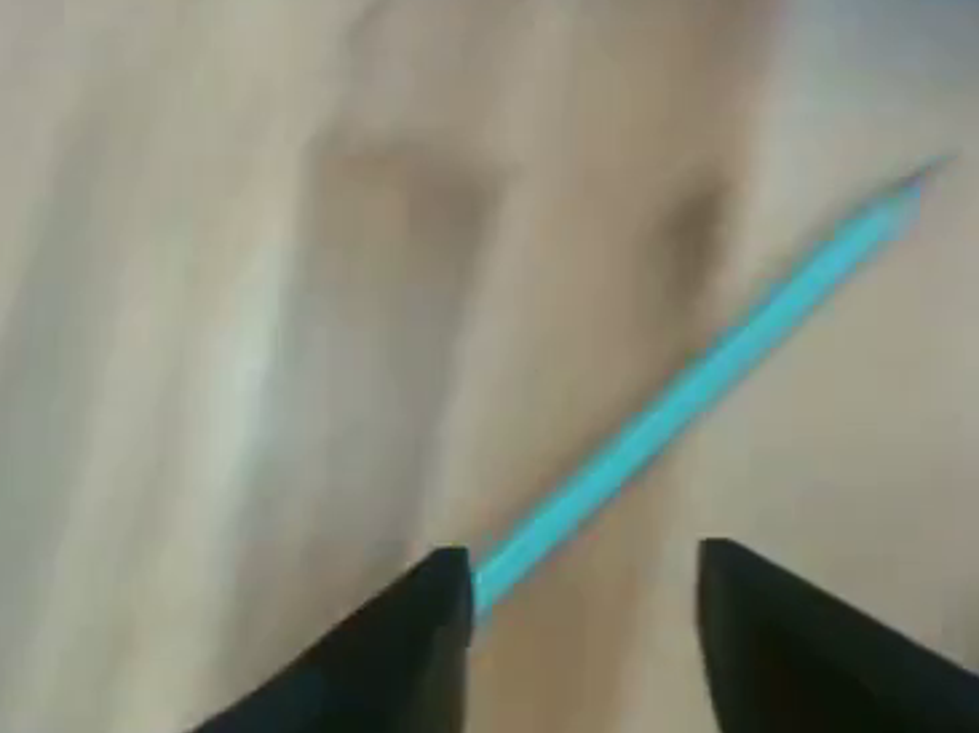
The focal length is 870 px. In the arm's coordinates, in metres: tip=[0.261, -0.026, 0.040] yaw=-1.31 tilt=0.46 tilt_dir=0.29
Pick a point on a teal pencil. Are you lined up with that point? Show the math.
Teal pencil: at (691, 381)
Going straight down, the gripper lands at: (561, 567)
Offset right in the picture ≈ 0.024 m
Offset up in the picture ≈ 0.034 m
Picture right, in the arm's axes = (cos(yaw), sin(yaw)) = (cos(-1.31), sin(-1.31)) = (0.258, -0.966)
Picture up, in the arm's axes = (-sin(yaw), cos(yaw)) = (0.966, 0.258)
Move = offset right * picture right + offset up * picture up = 0.024 * (0.258, -0.966) + 0.034 * (0.966, 0.258) = (0.039, -0.014) m
Target = tip + move = (0.261, -0.026) + (0.039, -0.014) = (0.300, -0.040) m
Distance to move = sqrt(0.039^2 + (-0.014)^2) = 0.041 m
Lined up (within 0.02 m)? 0.041 >= 0.02, so no
